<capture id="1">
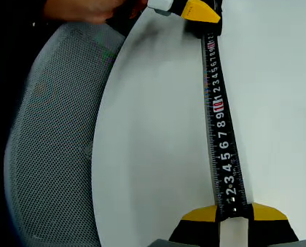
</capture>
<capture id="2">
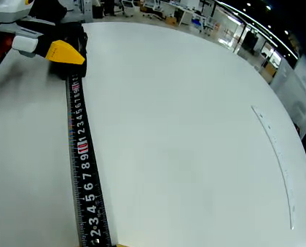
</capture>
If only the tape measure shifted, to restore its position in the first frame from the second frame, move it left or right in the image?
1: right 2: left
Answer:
1
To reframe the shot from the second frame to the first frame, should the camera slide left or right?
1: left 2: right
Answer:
1
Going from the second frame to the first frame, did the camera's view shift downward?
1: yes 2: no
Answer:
1
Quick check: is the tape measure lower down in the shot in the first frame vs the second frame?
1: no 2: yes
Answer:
1
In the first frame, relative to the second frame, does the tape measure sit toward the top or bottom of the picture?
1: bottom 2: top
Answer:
2
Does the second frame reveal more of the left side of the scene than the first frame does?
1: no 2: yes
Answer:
1
